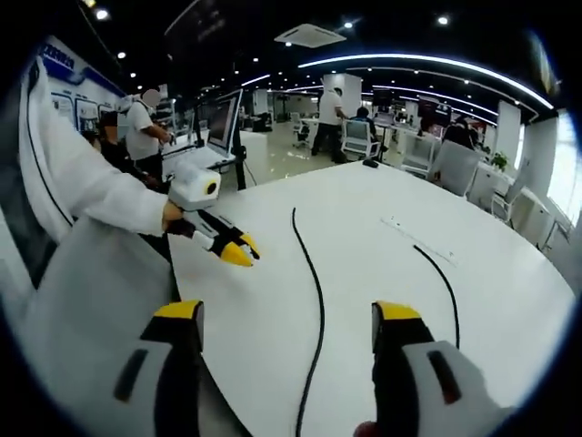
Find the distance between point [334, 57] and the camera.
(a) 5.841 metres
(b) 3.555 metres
b
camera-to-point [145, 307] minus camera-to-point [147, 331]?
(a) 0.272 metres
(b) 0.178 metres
b
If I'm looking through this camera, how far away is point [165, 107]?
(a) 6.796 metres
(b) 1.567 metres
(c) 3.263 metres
c
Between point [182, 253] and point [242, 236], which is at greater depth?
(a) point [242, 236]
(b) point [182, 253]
b
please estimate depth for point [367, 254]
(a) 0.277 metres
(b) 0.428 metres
b
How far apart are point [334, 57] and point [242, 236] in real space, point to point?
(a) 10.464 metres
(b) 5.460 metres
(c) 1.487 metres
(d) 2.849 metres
b
